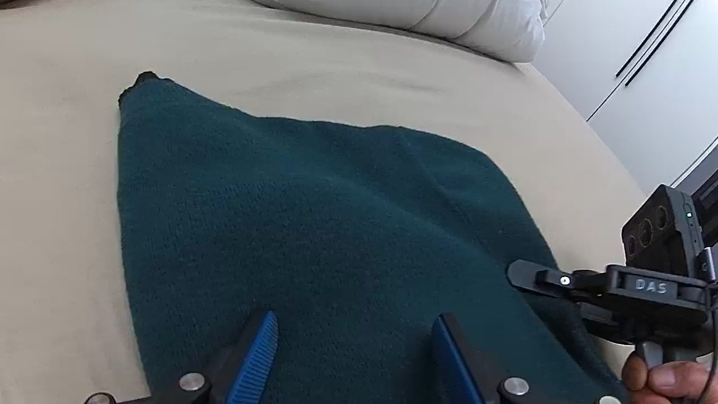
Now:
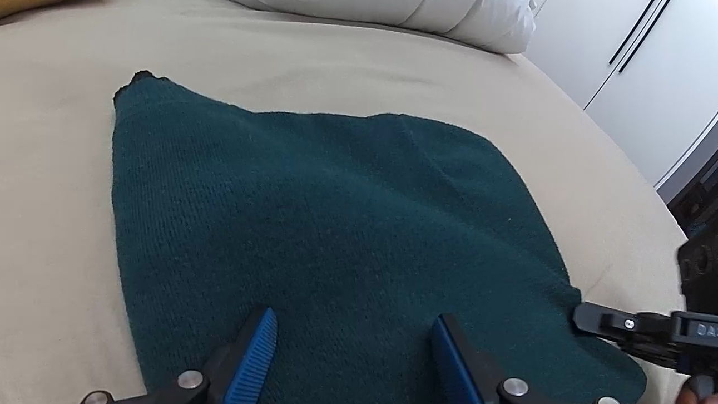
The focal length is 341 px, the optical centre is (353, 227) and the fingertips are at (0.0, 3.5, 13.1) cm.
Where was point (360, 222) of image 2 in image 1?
[361, 228]
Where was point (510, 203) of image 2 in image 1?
[504, 214]
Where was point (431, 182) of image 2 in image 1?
[427, 193]
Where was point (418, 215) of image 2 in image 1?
[414, 229]
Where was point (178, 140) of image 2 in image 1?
[184, 143]
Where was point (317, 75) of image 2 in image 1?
[323, 80]
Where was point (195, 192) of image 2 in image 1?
[200, 195]
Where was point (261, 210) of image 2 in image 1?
[265, 213]
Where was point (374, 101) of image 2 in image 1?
[377, 107]
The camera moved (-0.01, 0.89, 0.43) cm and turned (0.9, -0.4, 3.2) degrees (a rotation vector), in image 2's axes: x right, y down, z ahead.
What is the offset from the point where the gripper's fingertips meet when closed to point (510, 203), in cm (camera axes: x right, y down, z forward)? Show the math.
Same point in image 1: (504, 214)
Lens distortion: small
Without the rotation = (504, 214) rotated by (-0.9, 0.4, -3.2) degrees = (506, 211)
Shift in y = 211 - 203 = 8 px, too small to triangulate
Estimated depth ~ 22.1 cm
Right of the camera ~ 11.1 cm
Down from the camera ~ -1.7 cm
Offset = (right, down, depth) - fingertips = (11.1, -1.7, 22.1) - (0.0, 3.5, 13.1) = (11.1, -5.2, 9.0) cm
If I closed now, would that point be between the fingertips? no
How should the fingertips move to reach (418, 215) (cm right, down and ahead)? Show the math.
Same point in image 1: (414, 229)
Lens distortion: small
Without the rotation = (414, 229) rotated by (-0.9, 0.4, -3.2) degrees = (417, 231)
Shift in y = 231 - 215 = 16 px
Pixels from centre = 231 - 227 = 4 px
Depth = (focal length * move down - pixels from centre * move ahead) / shift = (341 * 0.89 - 4 * 0.43) / 16 = (303.49 - 1.72) / 16 = 301.77 / 16 = 18.9 cm
Right of the camera = (x - centre x) * depth / focal length = (418 - 353) * 18.9 / 341 = 3.6 cm
Down from the camera = (y - centre y) * depth / focal length = (215 - 227) * 18.9 / 341 = -0.7 cm
Offset = (right, down, depth) - fingertips = (3.6, -0.7, 18.9) - (0.0, 3.5, 13.1) = (3.6, -4.2, 5.8) cm
If I closed now, would that point be between the fingertips? no
